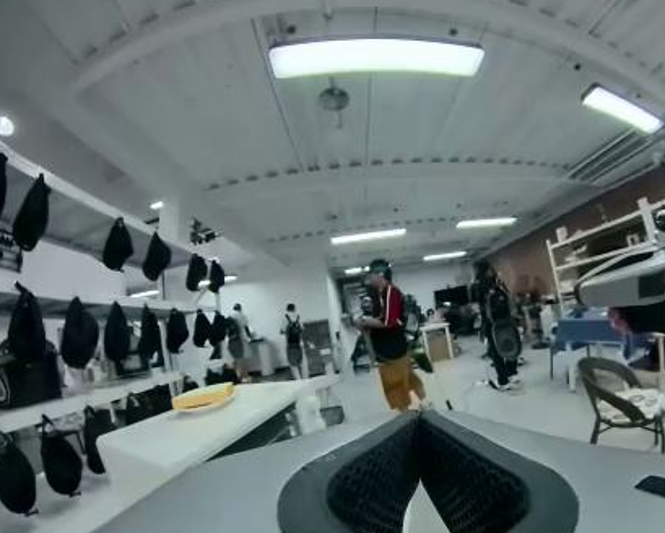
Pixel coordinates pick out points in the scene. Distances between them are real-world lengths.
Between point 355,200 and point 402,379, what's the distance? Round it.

About 2.7 m, straight-line.

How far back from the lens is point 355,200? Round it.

3.8 m.

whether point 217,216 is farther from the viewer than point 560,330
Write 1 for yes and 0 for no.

1

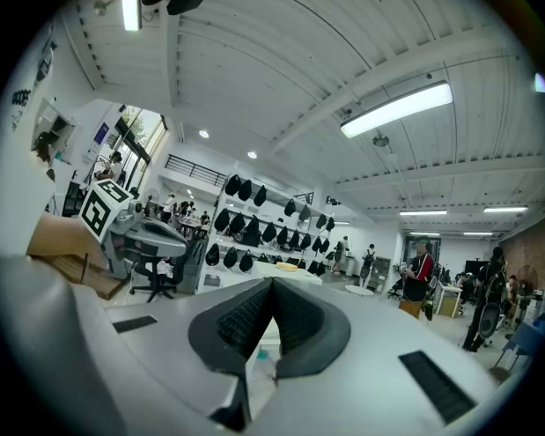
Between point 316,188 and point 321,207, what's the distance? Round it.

About 0.5 m, straight-line.

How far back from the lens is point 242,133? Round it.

2.3 m.

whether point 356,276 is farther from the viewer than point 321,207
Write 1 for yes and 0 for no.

1

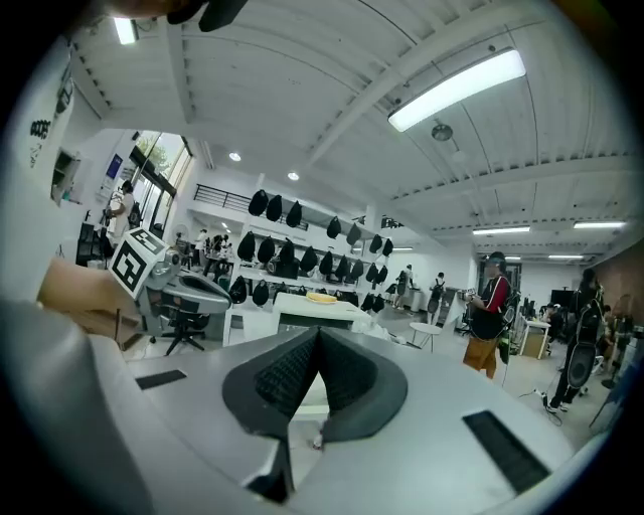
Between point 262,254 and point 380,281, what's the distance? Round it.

About 1.6 m, straight-line.

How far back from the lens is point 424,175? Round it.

2.0 m.

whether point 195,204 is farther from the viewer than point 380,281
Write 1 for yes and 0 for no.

1

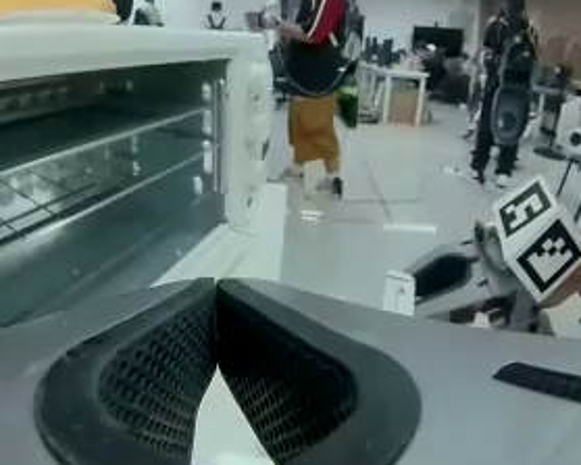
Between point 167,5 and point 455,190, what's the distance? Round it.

About 4.8 m, straight-line.

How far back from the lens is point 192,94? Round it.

0.3 m.

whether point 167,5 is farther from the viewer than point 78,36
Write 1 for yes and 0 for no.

1

